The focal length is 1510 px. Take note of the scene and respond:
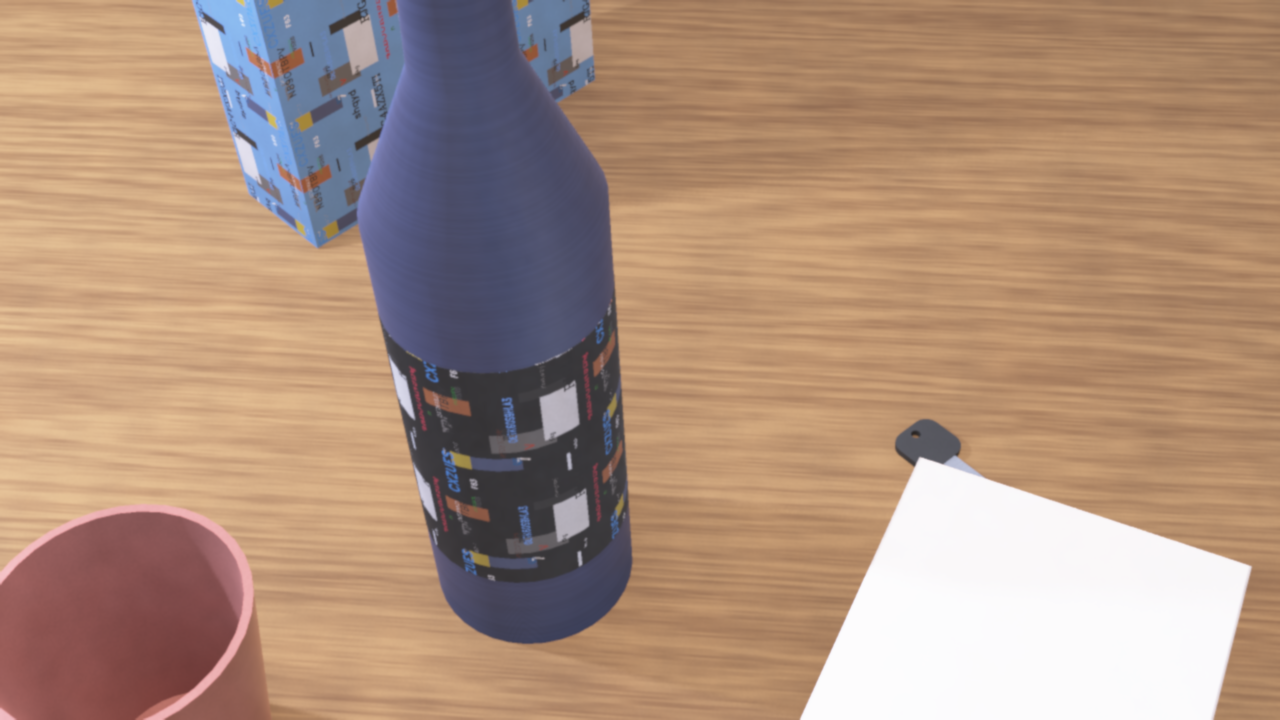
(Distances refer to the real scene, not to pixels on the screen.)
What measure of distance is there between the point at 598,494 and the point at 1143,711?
7.49 inches

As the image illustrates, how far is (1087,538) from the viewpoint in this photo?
0.470 metres

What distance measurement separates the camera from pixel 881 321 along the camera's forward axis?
67.5cm

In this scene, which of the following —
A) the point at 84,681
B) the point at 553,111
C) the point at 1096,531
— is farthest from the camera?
the point at 84,681

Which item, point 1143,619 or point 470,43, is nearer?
point 470,43

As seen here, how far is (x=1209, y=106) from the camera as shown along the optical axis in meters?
0.771

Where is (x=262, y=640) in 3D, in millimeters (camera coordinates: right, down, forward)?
(-143, 106, 571)

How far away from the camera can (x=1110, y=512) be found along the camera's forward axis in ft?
1.963

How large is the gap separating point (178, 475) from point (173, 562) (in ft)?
0.410

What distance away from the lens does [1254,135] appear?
0.754 metres

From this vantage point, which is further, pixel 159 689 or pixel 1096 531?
pixel 159 689

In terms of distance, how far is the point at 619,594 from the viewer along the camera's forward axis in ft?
1.892

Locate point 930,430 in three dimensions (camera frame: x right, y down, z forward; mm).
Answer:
(120, 29, 626)

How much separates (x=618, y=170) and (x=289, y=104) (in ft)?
0.558

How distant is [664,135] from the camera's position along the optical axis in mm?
770

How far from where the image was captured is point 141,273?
0.713 meters

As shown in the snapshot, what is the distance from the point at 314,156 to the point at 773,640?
30.5 cm
